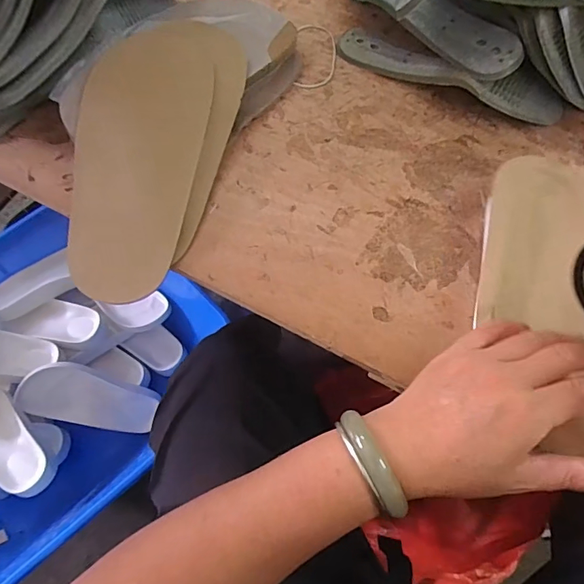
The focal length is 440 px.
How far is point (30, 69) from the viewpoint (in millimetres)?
397

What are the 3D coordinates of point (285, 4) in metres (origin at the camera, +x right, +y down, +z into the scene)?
(-0.008, -0.336, 0.513)

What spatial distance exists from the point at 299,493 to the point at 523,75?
43.6 centimetres

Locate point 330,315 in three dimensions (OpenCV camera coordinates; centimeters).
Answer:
(3.1, 1.9, 35.9)

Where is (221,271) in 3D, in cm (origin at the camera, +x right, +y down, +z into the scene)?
(-6.0, -1.7, 37.4)

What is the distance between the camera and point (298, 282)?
14.66 inches

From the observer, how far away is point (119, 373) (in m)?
0.80

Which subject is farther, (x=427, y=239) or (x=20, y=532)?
(x=20, y=532)

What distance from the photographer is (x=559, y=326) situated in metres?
0.34

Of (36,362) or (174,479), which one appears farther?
(36,362)

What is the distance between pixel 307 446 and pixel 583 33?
41.8 cm

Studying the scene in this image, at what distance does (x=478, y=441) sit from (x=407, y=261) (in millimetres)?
171

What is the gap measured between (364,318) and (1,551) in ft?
2.53

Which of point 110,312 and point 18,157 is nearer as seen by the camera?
point 18,157

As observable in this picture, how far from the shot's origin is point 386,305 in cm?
36.7

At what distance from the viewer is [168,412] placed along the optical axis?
19.06 inches

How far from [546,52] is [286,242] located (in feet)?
0.96

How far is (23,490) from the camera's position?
2.168 feet

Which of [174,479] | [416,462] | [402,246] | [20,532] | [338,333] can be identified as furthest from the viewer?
[20,532]

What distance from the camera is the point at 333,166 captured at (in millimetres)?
422

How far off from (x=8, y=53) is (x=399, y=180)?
370 millimetres

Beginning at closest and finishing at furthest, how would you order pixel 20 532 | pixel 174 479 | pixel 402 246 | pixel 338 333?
pixel 338 333 < pixel 402 246 < pixel 174 479 < pixel 20 532

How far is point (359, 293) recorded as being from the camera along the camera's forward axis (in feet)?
1.21
